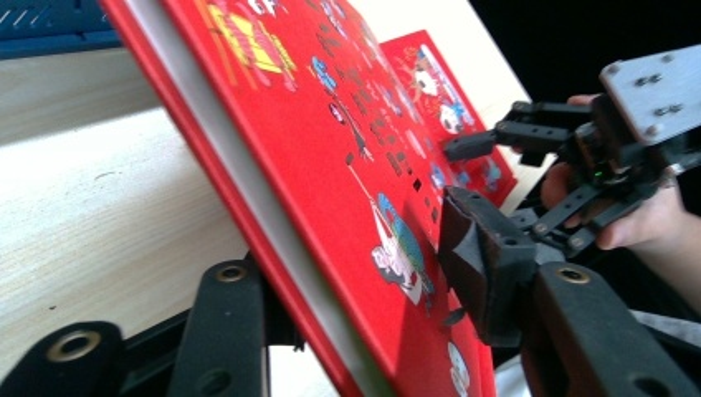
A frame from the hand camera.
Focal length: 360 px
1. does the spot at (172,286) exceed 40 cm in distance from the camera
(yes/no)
no
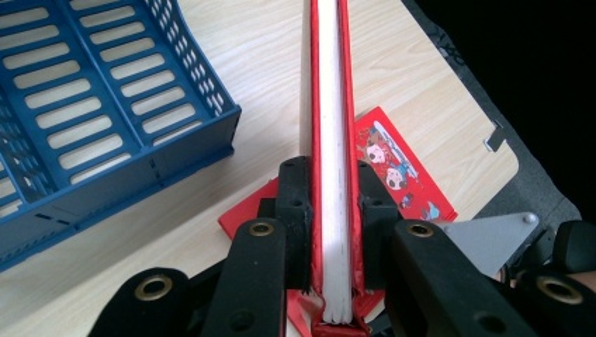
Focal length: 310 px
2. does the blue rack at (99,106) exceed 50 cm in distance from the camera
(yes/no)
no
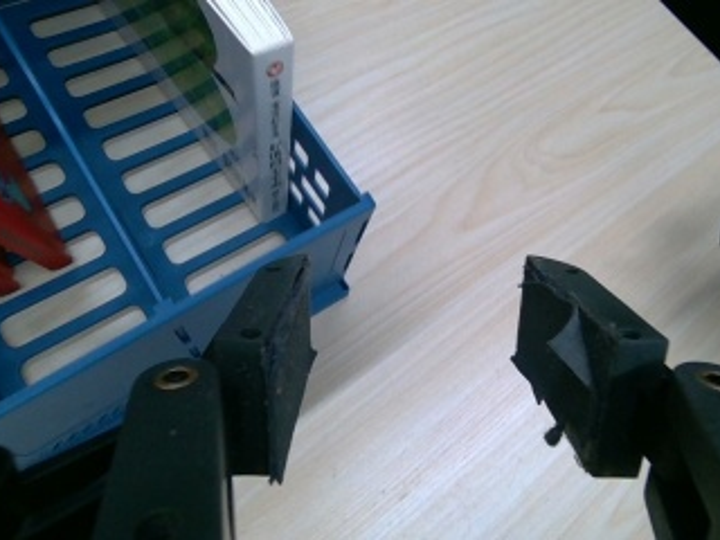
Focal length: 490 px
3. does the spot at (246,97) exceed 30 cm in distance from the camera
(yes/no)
no
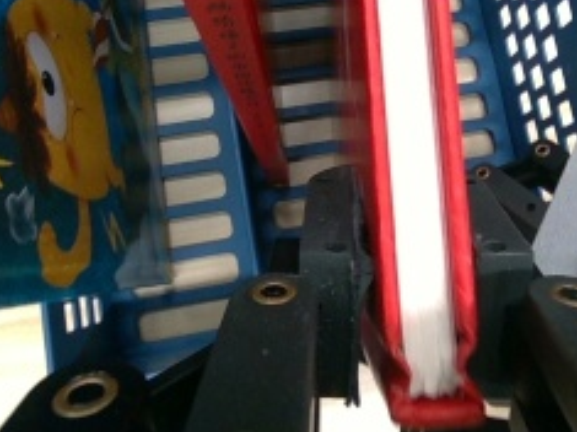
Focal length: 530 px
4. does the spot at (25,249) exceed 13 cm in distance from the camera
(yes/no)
yes
